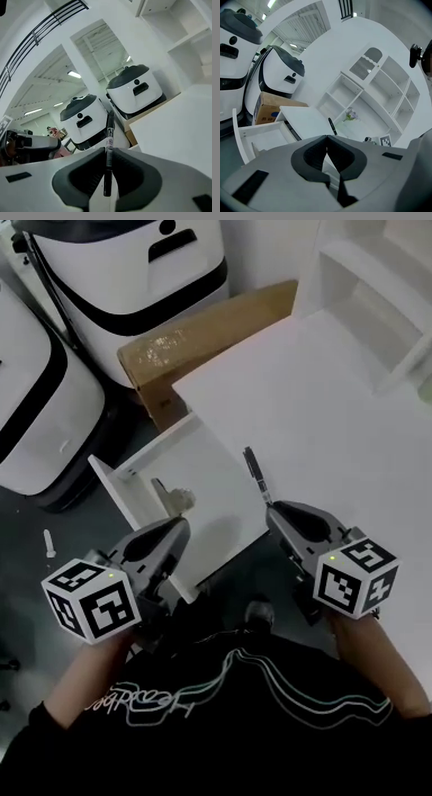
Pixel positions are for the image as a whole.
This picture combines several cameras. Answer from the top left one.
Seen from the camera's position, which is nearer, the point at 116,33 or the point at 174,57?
the point at 174,57

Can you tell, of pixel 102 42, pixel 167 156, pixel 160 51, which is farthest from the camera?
pixel 102 42

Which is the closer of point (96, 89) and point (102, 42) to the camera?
point (96, 89)

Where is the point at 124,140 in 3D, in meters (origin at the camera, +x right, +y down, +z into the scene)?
(0.220, 0.423, 0.982)

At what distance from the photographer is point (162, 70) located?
2.658 ft

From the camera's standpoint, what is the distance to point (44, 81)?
2606mm

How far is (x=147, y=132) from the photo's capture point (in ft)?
1.01

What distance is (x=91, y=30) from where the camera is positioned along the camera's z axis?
5.083 ft

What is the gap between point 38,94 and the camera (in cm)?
318.5

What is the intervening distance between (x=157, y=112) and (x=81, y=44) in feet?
8.82

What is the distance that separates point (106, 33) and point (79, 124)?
274.7cm

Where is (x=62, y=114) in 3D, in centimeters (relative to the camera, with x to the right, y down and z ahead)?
(-48.0, 8.7, 87.7)

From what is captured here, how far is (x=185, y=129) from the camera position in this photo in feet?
0.66

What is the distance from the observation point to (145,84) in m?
0.76

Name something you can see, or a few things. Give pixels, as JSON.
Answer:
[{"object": "pen", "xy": [108, 146]}]

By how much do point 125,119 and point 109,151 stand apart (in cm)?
81.4

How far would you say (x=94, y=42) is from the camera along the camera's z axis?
2309mm

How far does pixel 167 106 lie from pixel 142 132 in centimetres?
20.2
